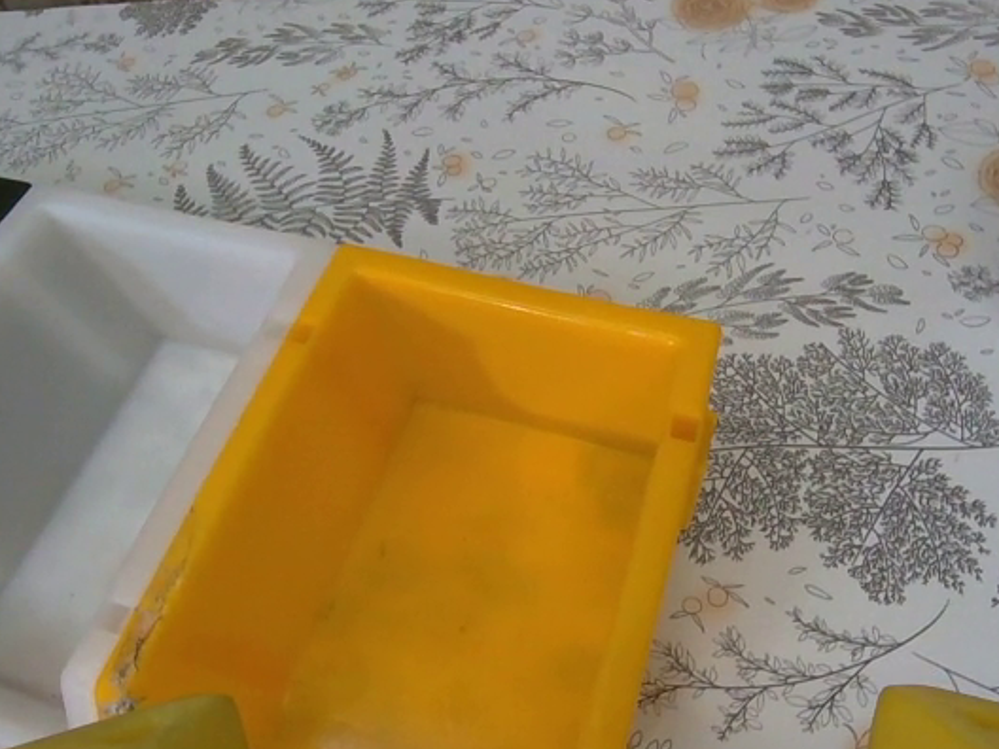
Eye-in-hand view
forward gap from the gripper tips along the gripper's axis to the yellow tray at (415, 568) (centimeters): 14.9
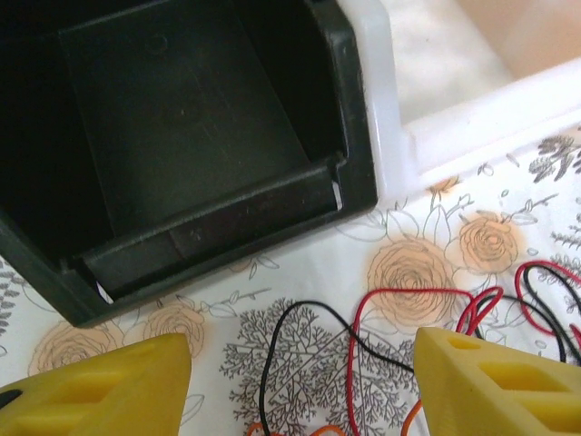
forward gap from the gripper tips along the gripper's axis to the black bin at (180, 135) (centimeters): 10.9
